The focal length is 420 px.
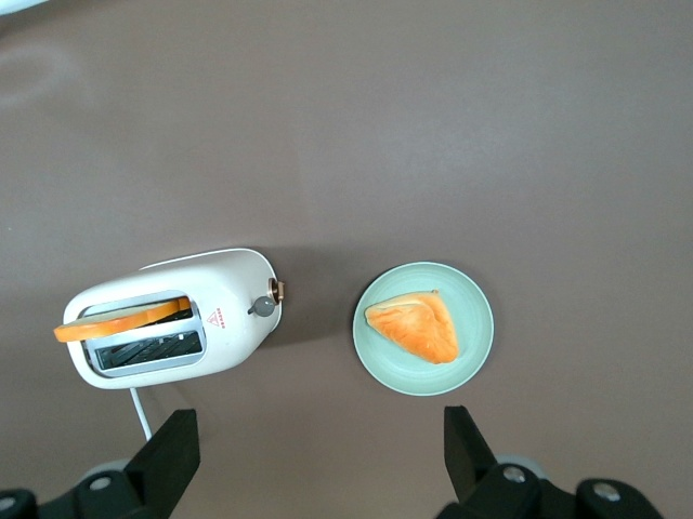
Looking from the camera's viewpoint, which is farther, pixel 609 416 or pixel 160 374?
pixel 609 416

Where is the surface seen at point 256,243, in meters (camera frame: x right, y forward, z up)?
(-0.140, 0.614, 0.025)

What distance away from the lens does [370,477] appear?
66.3cm

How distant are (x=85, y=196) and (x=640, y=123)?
795mm

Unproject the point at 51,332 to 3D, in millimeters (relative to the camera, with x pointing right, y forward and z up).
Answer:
(-476, 656, -115)

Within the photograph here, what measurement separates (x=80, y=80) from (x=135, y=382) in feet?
1.432

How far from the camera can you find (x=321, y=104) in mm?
577

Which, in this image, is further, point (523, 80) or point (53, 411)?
point (53, 411)

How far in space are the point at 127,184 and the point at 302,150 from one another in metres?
0.266

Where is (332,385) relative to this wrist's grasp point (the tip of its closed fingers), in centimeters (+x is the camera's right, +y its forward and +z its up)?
(-1.8, 48.8, -14.0)

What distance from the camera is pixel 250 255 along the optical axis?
57.6cm

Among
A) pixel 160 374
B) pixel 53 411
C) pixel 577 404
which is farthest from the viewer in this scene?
pixel 53 411

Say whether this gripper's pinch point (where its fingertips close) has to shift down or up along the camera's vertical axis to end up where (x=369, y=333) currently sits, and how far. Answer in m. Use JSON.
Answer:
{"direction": "down", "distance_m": 0.055}

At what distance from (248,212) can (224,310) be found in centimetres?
19.2

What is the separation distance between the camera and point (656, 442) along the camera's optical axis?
2.050 ft

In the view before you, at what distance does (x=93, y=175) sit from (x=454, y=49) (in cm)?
54.6

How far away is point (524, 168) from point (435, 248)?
16.4cm

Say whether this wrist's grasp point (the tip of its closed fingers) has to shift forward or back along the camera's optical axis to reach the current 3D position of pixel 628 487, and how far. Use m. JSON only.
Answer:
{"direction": "back", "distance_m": 0.067}

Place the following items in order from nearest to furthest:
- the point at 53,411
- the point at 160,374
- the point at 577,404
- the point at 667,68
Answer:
the point at 160,374, the point at 667,68, the point at 577,404, the point at 53,411

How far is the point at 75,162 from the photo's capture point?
611 millimetres

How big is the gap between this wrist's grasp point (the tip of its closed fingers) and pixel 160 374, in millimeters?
398

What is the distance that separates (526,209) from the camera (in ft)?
1.914

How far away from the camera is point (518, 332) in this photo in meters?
0.611

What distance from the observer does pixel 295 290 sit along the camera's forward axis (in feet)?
2.043

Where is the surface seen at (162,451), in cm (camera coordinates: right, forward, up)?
(-5.1, 11.1, -5.1)

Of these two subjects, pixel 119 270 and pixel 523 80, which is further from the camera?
pixel 119 270

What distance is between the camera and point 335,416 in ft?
2.136
